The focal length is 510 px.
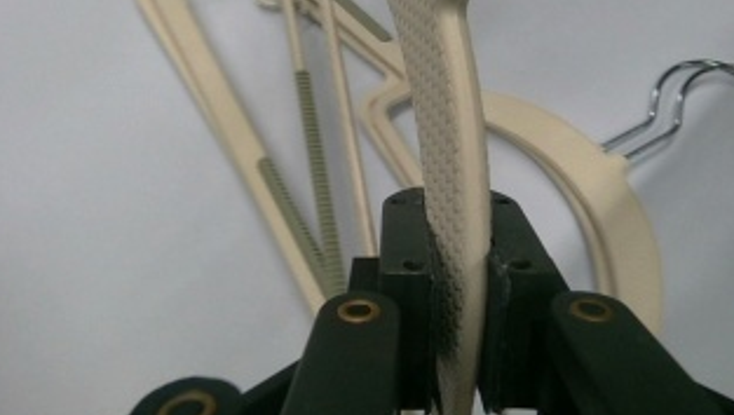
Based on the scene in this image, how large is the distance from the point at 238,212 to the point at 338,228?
43mm

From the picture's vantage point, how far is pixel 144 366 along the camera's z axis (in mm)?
195

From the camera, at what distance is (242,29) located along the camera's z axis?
0.251 m

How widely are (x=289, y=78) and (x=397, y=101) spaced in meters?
0.052

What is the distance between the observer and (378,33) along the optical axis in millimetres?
237

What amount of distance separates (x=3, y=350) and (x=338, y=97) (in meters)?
0.167

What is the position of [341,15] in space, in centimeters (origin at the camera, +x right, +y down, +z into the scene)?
(-1.2, -9.2, 24.3)

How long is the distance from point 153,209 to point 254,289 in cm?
5.9

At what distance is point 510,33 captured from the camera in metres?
0.231

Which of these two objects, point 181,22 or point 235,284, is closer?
point 235,284

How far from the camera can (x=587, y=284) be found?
186 mm

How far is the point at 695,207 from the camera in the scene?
19.1 cm

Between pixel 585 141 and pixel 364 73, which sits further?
pixel 364 73

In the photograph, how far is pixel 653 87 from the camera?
212 mm

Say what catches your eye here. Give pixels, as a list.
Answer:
- cream hanger (449, 141)

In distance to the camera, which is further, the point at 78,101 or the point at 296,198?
the point at 78,101

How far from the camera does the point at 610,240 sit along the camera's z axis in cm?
18.5

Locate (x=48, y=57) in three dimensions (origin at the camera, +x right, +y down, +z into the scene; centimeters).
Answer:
(-15.8, -7.5, 25.9)
